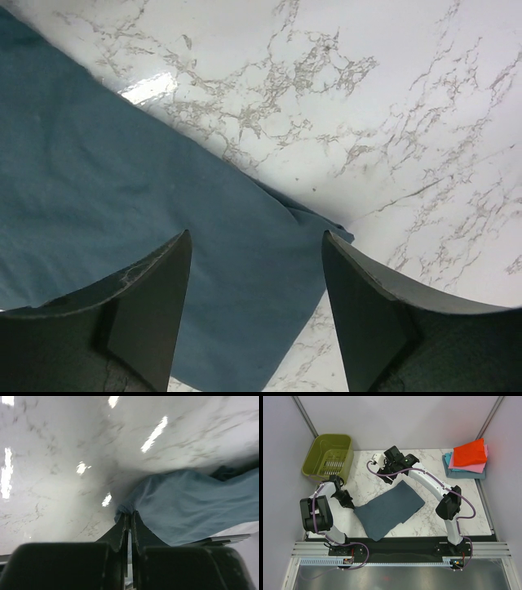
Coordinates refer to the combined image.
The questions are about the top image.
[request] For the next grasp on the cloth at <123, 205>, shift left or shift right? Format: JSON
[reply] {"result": "left"}
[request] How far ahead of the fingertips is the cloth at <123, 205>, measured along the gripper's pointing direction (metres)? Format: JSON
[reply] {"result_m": 0.111}
